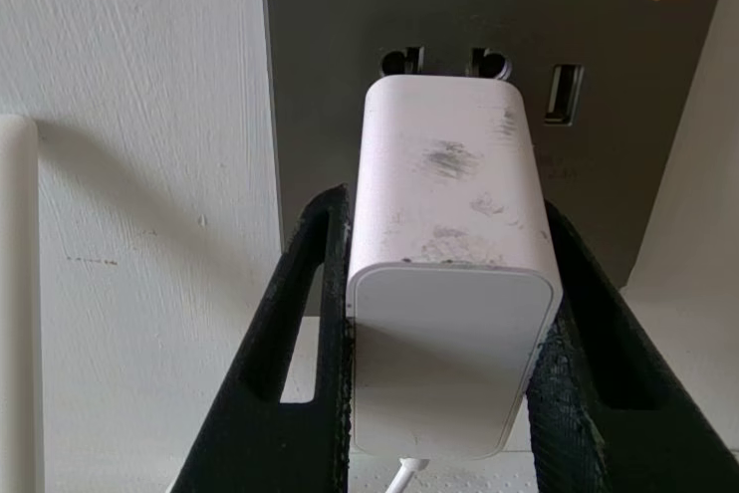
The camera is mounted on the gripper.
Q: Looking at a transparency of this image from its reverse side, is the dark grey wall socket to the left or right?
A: left
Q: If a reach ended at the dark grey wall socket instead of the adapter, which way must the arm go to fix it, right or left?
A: left
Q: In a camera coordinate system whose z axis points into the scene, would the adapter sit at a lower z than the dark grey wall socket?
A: yes
